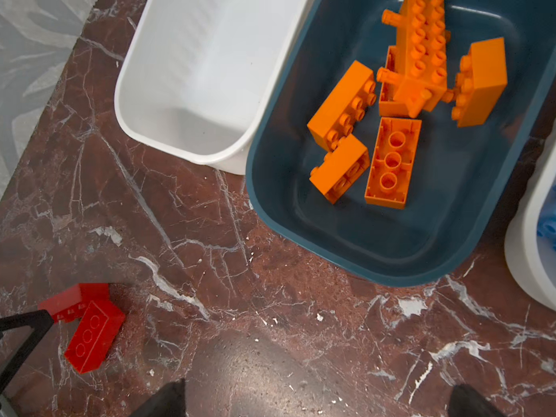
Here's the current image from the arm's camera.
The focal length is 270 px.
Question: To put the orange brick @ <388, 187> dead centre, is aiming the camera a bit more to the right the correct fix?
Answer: yes

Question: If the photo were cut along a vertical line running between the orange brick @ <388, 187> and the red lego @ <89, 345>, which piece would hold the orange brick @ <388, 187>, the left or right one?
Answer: right

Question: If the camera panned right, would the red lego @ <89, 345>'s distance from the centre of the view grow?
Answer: yes

